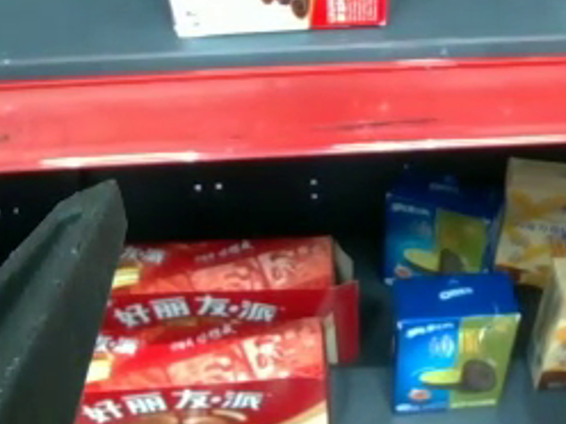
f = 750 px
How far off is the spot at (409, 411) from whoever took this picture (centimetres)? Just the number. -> 61.9
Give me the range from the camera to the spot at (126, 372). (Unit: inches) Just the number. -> 21.5
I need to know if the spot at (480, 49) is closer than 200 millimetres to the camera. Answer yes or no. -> No
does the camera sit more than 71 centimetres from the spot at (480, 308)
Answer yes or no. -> No
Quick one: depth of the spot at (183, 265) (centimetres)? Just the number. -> 61.7
